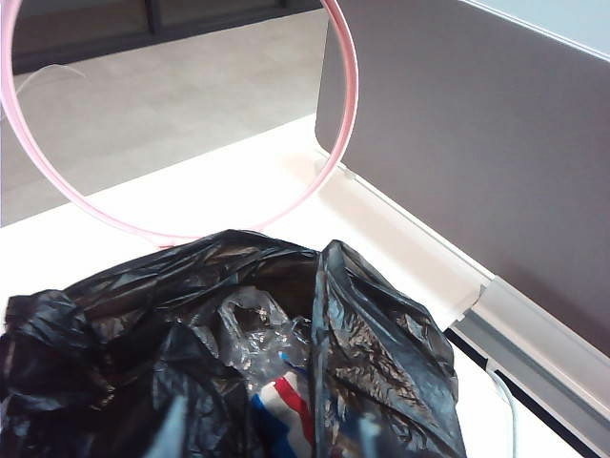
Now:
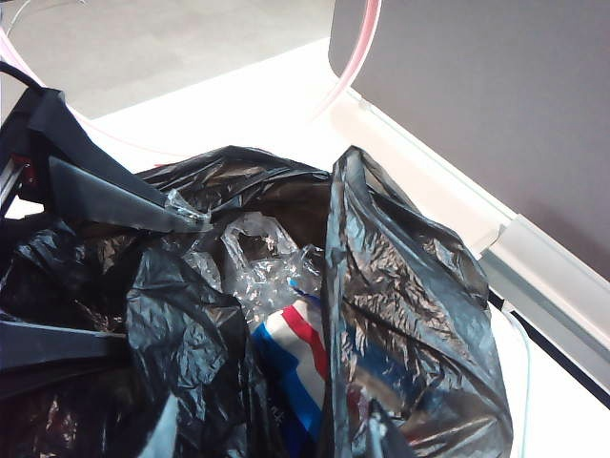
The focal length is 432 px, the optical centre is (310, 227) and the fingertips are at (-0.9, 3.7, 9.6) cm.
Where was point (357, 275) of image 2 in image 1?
[338, 350]
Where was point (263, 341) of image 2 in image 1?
[257, 410]
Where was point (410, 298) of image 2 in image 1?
[382, 370]
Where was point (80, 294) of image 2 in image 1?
[85, 360]
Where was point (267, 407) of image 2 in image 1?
out of view
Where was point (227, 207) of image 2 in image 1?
[225, 284]
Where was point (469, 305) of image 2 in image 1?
[432, 375]
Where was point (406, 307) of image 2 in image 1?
[380, 378]
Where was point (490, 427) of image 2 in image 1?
out of view
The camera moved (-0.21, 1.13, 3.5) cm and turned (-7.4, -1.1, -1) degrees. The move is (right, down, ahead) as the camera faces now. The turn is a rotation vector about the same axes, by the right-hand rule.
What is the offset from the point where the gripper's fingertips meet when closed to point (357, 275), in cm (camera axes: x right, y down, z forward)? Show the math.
Match in image 1: (338, 350)
Lens distortion: small
Without the rotation = (338, 350) rotated by (7.4, 1.1, 1) degrees = (344, 292)
Parallax in y = 292 - 275 = 17 px
Pixels from centre = 292 - 227 = 65 px
Depth = (focal length * move down - pixels from centre * move ahead) / parallax = (432 * 1.13 - 65 * 3.5) / 17 = (488.16 - 227.5) / 17 = 260.66 / 17 = 15.3 cm
Right of the camera = (x - centre x) * depth / focal length = (357 - 310) * 15.3 / 432 = 1.7 cm
Down from the camera = (y - centre y) * depth / focal length = (275 - 227) * 15.3 / 432 = 1.7 cm
Offset = (right, down, depth) - fingertips = (1.7, 1.7, 15.3) - (-0.9, 3.7, 9.6) = (2.6, -2.0, 5.7) cm
Would the fingertips close on that exact spot? no
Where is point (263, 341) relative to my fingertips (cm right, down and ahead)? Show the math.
Match in image 1: (257, 410)
Lens distortion: small
Without the rotation = (257, 410) rotated by (7.4, 1.1, 1) degrees = (265, 346)
Parallax in y = 346 - 341 = 5 px, too small to triangulate
Depth by eye ~ 19.1 cm
Right of the camera = (x - centre x) * depth / focal length = (263 - 310) * 19.1 / 432 = -2.1 cm
Down from the camera = (y - centre y) * depth / focal length = (341 - 227) * 19.1 / 432 = 5.0 cm
Offset = (right, down, depth) - fingertips = (-2.1, 5.0, 19.1) - (-0.9, 3.7, 9.6) = (-1.2, 1.3, 9.5) cm
Would the fingertips close on that exact spot? no
